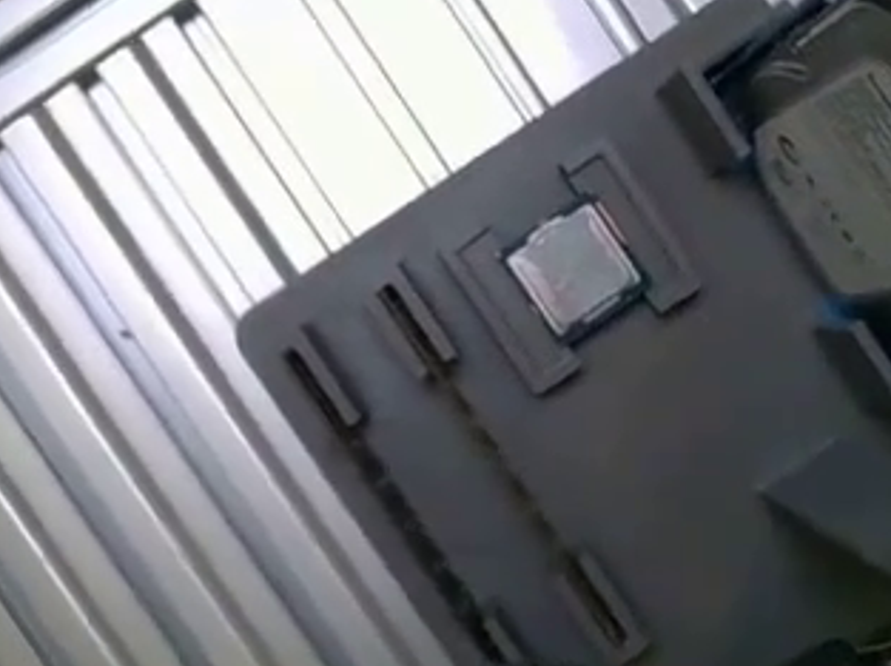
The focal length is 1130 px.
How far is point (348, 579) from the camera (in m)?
0.379
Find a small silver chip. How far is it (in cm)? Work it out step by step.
Position in the image: (576, 268)
Edge pixels: (544, 222), (606, 315)
Size in the image = sqrt((606 - 544)^2 + (315 - 222)^2) = 112 px
True size ≈ 3.5 cm
Depth = focal length * true size / size in the image = 1130 * 3.5 / 112 = 35.3 cm
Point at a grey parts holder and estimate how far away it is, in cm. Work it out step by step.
Position in the image: (556, 374)
Edge pixels: (396, 573), (820, 301)
Size in the image = sqrt((820 - 396)^2 + (573 - 301)^2) = 504 px
True size ≈ 16.5 cm
Depth = focal length * true size / size in the image = 1130 * 16.5 / 504 = 37.0 cm
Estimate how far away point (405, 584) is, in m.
0.372
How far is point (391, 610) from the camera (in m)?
0.379
